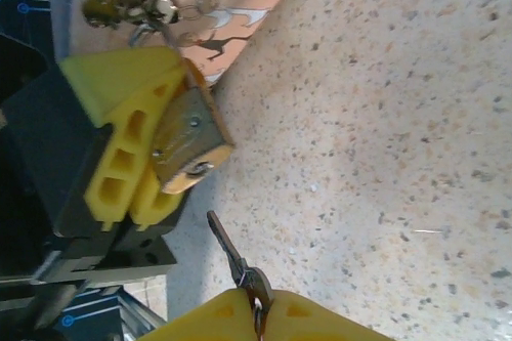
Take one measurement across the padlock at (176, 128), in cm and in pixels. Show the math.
Actual size ≈ 2.4 cm
Edge pixels: (154, 139), (216, 109)
Size in pixels = √((216 - 154)² + (139 - 109)²) = 69 px
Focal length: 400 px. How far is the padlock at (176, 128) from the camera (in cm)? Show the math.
Depth = focal length × actual size / size in pixels = 400 × 2.4 / 69 = 13.9 cm
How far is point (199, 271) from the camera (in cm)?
33.3
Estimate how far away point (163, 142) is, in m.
0.137
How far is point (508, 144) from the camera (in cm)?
10.8
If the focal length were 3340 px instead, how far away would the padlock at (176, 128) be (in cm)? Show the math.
Depth = focal length × actual size / size in pixels = 3340 × 2.4 / 69 = 116.2 cm
